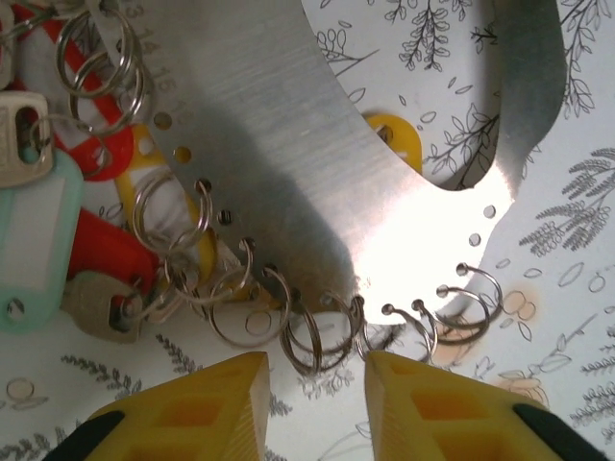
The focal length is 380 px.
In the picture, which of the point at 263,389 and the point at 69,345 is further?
the point at 69,345

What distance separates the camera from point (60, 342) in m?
0.111

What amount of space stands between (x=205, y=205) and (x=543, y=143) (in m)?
0.109

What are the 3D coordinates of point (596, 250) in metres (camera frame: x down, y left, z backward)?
(0.007, -0.100, -0.130)

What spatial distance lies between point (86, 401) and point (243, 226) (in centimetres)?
7.5

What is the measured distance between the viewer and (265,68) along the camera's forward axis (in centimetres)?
9.9

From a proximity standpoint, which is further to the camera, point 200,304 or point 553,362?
point 553,362

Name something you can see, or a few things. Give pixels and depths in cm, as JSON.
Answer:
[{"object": "mint tag", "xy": [38, 240], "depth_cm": 10.2}]

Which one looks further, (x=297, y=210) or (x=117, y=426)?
(x=297, y=210)

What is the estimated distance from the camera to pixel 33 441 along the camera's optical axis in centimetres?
11.4

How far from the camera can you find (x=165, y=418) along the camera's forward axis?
0.066 metres

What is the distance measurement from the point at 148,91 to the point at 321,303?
0.074 meters

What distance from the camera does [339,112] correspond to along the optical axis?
10.4 centimetres

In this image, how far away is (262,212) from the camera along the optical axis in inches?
4.05

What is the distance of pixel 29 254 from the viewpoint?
0.102 m

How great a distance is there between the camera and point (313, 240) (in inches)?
4.20

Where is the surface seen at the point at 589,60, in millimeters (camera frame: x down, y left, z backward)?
(-55, -90, -119)
